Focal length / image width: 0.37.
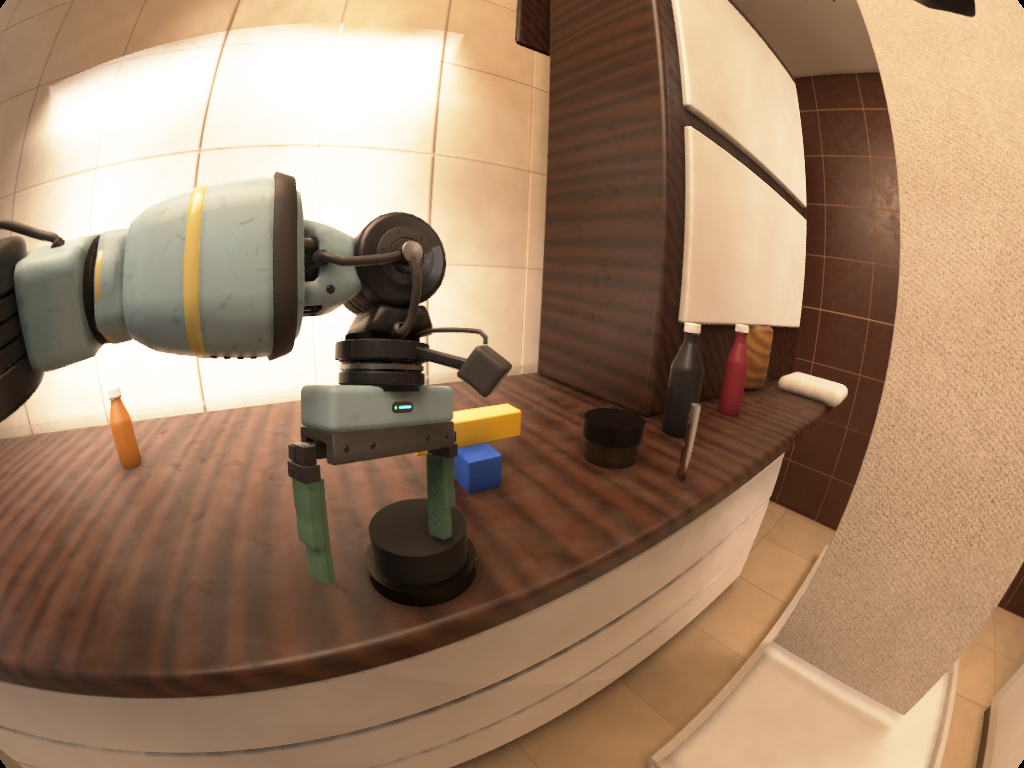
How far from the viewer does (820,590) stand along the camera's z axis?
763mm

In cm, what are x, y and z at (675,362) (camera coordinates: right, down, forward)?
(30.8, -4.1, 67.7)

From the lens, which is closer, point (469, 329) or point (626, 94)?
point (469, 329)

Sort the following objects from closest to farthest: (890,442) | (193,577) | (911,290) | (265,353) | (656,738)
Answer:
(265,353) → (193,577) → (911,290) → (890,442) → (656,738)

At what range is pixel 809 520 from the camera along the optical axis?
1696 mm

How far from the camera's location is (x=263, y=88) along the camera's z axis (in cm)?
57.7

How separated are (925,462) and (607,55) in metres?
1.284

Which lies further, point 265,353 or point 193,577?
point 193,577

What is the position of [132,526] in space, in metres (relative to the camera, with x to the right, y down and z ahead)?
(-0.486, 0.182, 0.291)

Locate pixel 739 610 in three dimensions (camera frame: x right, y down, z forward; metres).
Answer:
(0.926, 0.922, 1.175)

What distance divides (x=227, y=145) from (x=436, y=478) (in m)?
0.902

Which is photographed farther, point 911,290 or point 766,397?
point 766,397

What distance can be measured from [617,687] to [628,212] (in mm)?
1354

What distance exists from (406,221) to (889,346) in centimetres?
225.1

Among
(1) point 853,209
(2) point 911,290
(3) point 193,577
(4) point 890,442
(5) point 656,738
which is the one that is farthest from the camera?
(1) point 853,209

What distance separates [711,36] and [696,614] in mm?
1813

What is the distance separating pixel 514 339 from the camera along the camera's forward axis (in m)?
1.139

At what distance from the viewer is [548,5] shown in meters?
0.849

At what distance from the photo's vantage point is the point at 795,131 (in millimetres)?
970

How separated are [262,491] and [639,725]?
3.848ft

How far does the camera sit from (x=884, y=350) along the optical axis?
1297 mm

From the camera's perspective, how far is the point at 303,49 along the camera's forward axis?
1.925 feet

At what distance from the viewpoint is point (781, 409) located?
88.3 centimetres
